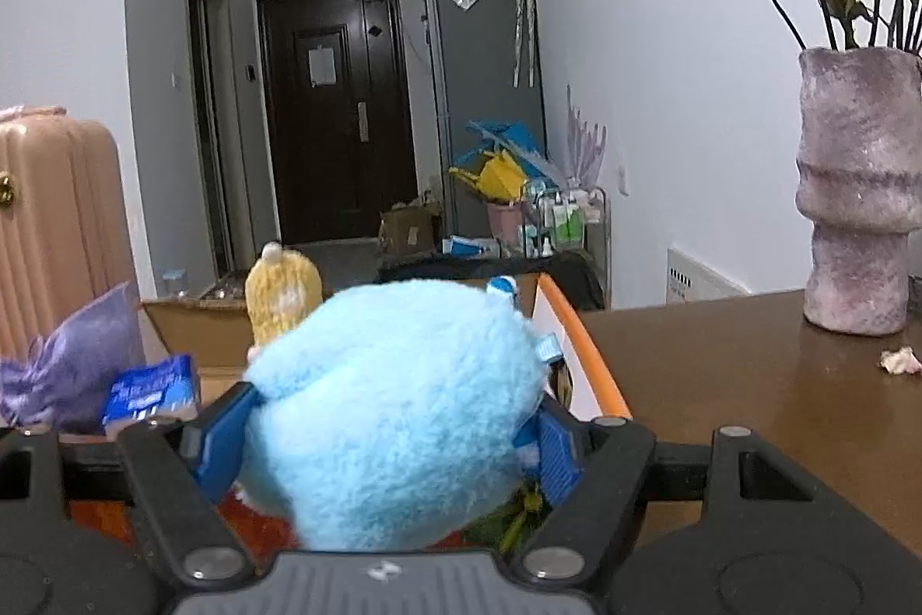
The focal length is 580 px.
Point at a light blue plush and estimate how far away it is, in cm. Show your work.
Position in the image: (393, 395)
Opposite edges: (250, 416), (532, 416)
Span in the image = 532 - 250 = 282 px
True span ~ 6.1 cm
Depth = focal length * true span / span in the image = 580 * 6.1 / 282 = 12.5 cm
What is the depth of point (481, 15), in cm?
279.5
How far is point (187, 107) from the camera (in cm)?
326.2
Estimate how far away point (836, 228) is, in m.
0.382
